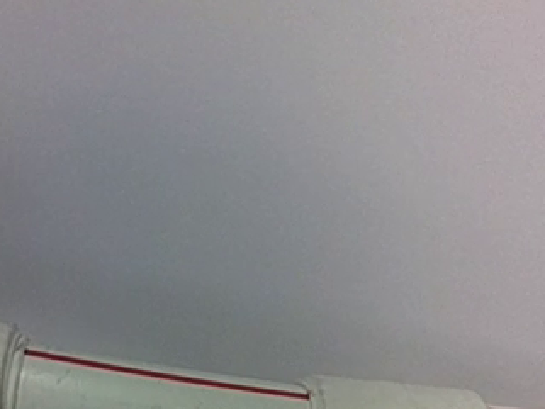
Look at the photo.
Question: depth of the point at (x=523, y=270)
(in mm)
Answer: 462 mm.

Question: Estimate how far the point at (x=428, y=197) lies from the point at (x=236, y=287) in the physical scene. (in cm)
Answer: 18.7 cm.

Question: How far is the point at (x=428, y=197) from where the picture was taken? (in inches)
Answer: 18.5 in.

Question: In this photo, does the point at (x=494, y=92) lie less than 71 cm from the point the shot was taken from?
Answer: Yes.

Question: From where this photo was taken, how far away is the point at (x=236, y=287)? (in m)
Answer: 0.522 m.

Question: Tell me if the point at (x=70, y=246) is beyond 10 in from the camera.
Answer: Yes.

